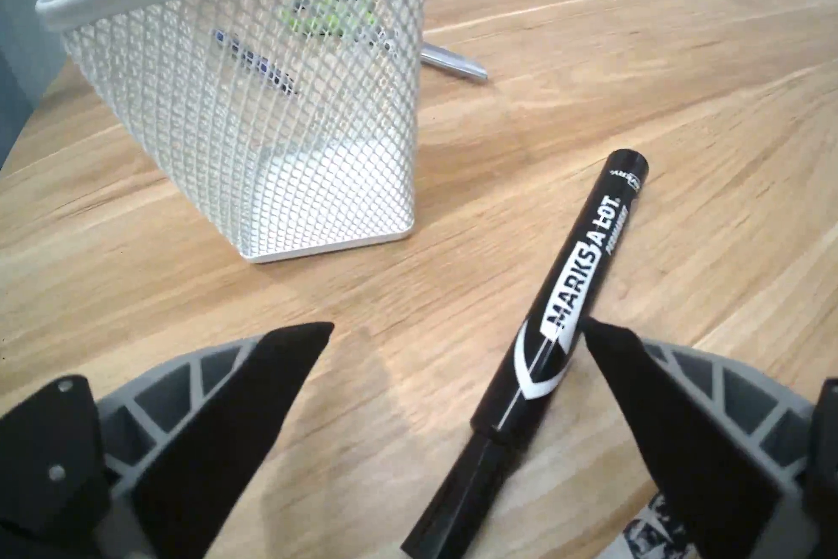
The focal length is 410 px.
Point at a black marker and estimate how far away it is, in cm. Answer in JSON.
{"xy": [514, 402], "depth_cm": 11.3}
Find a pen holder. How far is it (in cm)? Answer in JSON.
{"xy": [247, 34], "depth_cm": 8.6}
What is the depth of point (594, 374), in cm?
12.9
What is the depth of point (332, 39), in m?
0.092
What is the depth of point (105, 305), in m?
0.146
